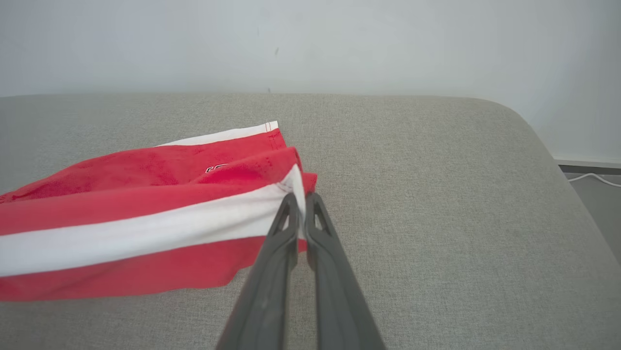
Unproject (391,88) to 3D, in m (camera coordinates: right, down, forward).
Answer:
(0.179, -0.185, 0.514)

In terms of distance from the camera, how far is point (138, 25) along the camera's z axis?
1.403 ft

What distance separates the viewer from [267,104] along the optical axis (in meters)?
0.363

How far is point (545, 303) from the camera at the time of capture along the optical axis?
211 millimetres

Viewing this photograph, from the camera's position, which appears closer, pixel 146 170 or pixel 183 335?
pixel 183 335

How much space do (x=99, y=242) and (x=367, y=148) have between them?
26.8cm

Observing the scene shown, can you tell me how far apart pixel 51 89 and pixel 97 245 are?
736 millimetres

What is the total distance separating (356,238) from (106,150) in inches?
12.74

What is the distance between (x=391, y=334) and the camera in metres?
0.195

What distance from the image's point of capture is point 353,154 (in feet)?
0.971

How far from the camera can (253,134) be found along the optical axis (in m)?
0.304

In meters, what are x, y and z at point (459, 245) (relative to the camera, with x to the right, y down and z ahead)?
(0.152, 0.073, 0.236)

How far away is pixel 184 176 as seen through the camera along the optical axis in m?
0.259

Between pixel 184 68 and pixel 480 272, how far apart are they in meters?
0.599

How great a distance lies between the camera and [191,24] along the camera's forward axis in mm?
425

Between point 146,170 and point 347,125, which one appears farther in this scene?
point 347,125
